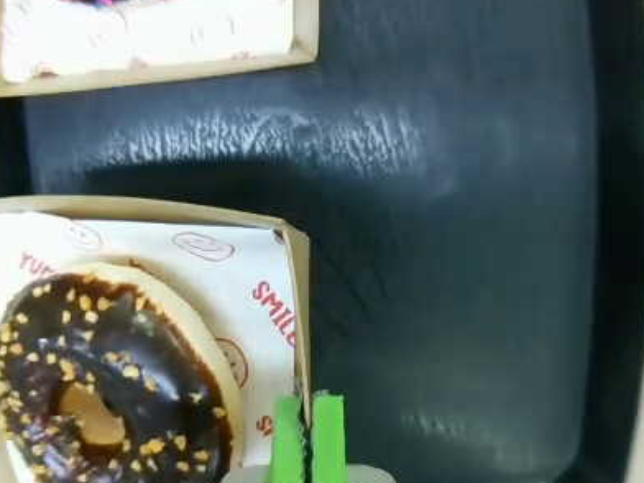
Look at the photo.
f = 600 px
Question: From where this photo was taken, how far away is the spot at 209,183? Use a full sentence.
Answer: The estimated depth of the spot at 209,183 from the camera is 9.7in.

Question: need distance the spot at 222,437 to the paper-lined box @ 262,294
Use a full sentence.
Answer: The paper-lined box @ 262,294 lies at a distance from the spot at 222,437 of about 1.6in.

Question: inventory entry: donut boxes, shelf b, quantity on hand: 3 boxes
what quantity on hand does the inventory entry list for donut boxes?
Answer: 3 boxes

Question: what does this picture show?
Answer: it shows green gripper fingertips at the edge of a cardboard box holding a chocolate-topped donut, with part of a second box nearby on a dark surface.

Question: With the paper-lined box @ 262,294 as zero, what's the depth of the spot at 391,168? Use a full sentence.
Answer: Subtracting the depth of the paper-lined box @ 262,294 from that of the spot at 391,168 gives 3.5in.

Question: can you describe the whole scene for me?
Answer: a chocolate-glazed donut with golden crumbs on top sits in a cardboard box lined with printed white paper, at the lower left. part of another paper-lined box shows at the top left, and both are on a dark, scuffed surface. a gripper with bright green fingertips is at the edge of the donut's box.

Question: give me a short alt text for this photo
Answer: chocolate-glazed donut in a paper-lined box

